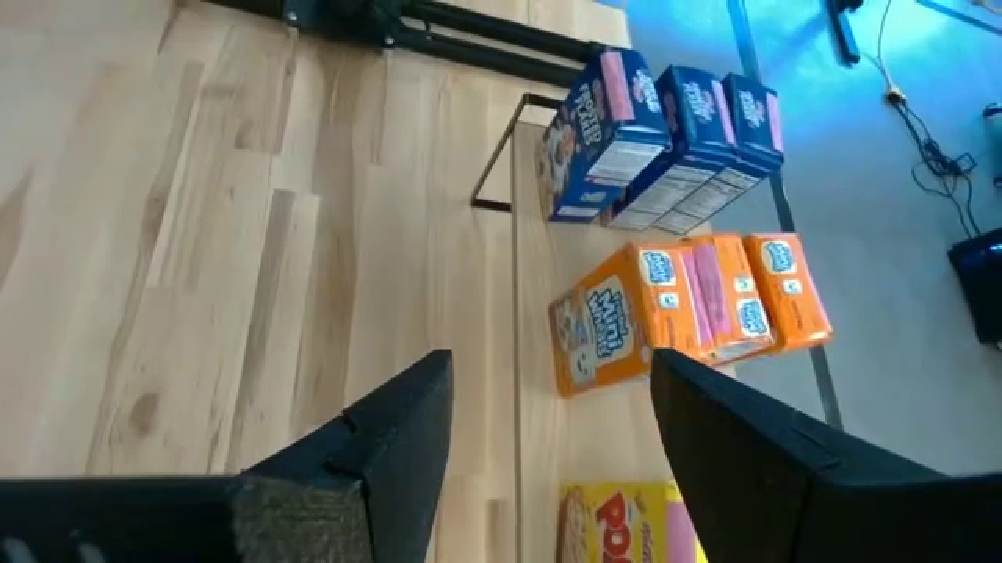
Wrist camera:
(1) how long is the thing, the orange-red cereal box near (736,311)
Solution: About 8 cm
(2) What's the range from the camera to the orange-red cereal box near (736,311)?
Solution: About 29 cm
